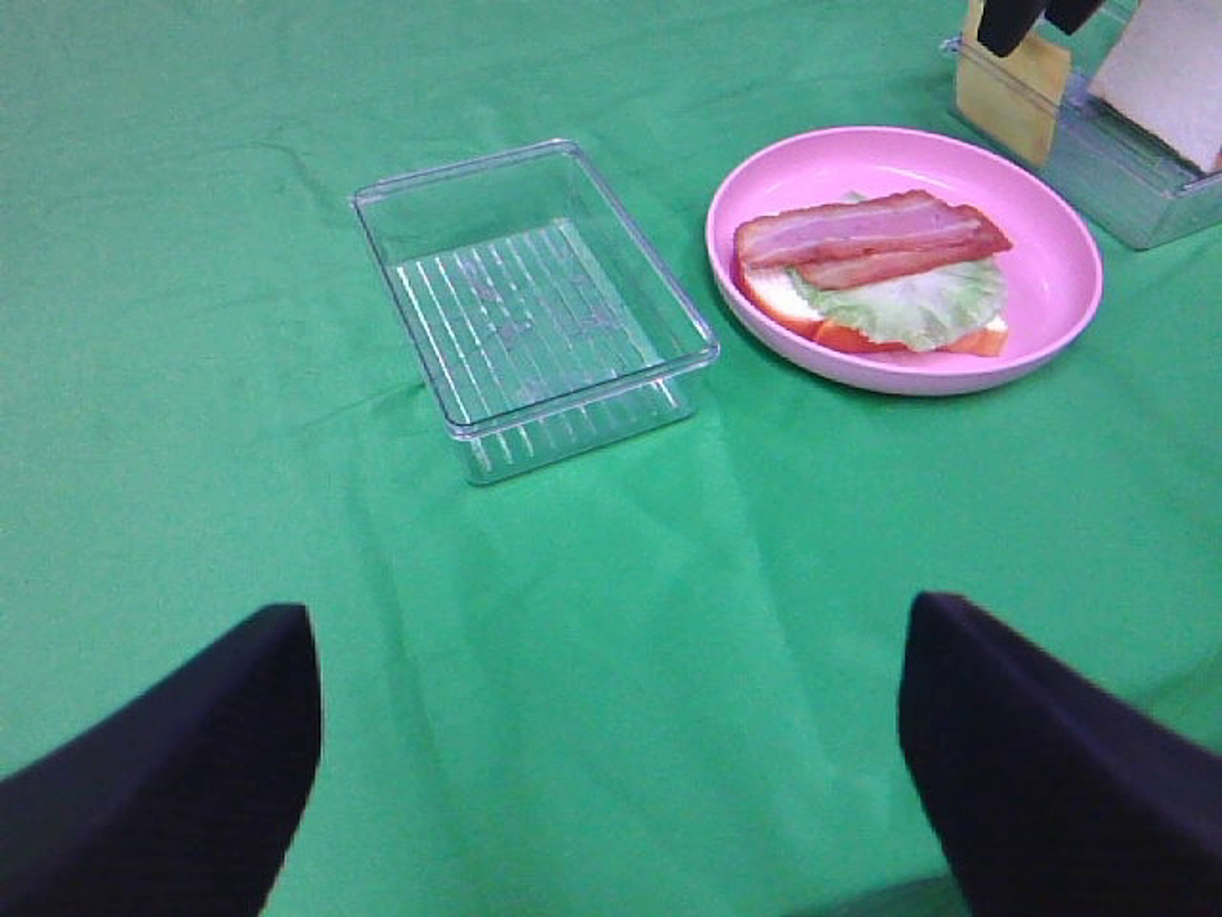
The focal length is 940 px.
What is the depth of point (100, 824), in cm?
7.1
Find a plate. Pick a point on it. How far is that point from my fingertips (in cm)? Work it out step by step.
Where the fingertips would meet: pixel (607, 664), depth ≈ 12.1 cm
Plate: pixel (1054, 268), depth ≈ 52.9 cm
Forward = object depth − fingertip depth = 52.9 − 12.1 = 40.8 cm
Right of the fingertips ≈ 24.9 cm
Down from the fingertips ≈ -11.4 cm
Distance = √(forward² + right² + down²) = √(40.8² + 24.9² + (-11.4)²) = 49.1 cm
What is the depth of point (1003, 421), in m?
0.473
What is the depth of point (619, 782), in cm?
35.5
